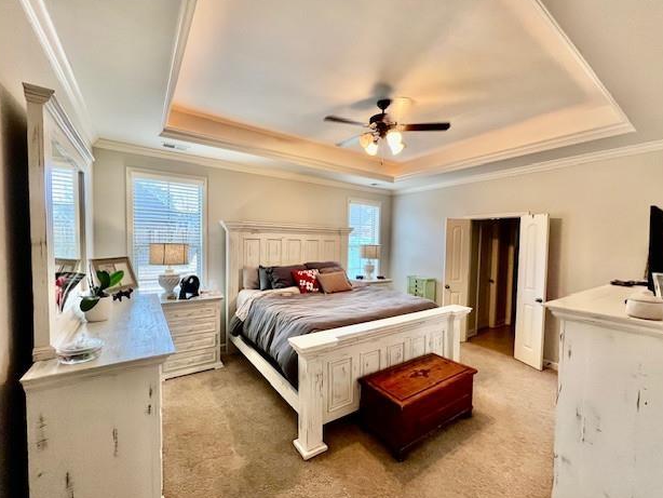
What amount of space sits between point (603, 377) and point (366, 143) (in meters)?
2.29

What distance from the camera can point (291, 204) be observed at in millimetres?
4528

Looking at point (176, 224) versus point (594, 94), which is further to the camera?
point (176, 224)

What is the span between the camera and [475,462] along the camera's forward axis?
196cm

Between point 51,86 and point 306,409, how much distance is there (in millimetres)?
2518

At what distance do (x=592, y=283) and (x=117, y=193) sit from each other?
552 cm

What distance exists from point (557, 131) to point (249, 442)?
13.4 ft

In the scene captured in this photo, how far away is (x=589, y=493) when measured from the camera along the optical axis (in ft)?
3.55

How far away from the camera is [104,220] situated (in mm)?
3255

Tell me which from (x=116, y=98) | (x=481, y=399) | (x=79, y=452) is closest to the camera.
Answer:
(x=79, y=452)

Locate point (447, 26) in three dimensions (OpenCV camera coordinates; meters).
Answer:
(0.70, -1.35, 1.77)

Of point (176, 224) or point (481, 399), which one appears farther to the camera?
point (176, 224)

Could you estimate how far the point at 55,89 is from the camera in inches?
69.3

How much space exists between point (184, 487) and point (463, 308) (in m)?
2.70

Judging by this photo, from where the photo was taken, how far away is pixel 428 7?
1630mm

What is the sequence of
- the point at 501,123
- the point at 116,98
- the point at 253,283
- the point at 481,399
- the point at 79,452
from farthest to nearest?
the point at 253,283, the point at 501,123, the point at 481,399, the point at 116,98, the point at 79,452

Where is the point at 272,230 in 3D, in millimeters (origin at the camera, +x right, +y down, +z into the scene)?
(-849, -263, 4201)

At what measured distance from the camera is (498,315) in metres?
5.44

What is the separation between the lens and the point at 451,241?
14.7ft

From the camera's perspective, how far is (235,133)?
342cm

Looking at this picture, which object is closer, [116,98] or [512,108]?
[116,98]

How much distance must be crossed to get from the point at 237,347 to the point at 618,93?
171 inches

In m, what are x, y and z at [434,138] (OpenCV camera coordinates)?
(1.32, -1.41, 3.72)
